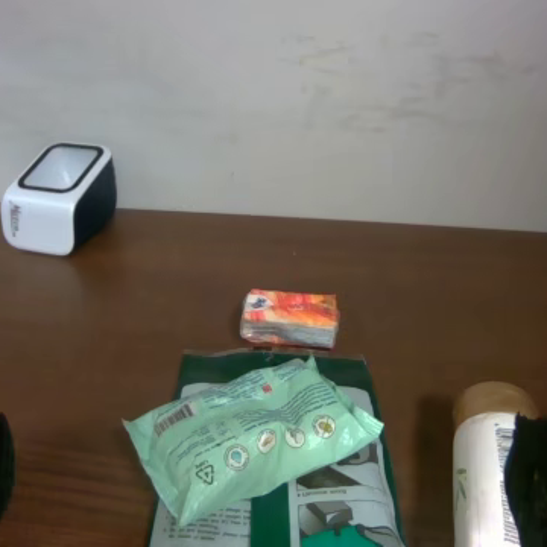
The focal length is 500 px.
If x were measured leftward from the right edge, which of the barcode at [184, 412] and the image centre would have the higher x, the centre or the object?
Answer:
The object
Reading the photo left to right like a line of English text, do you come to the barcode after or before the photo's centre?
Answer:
Before
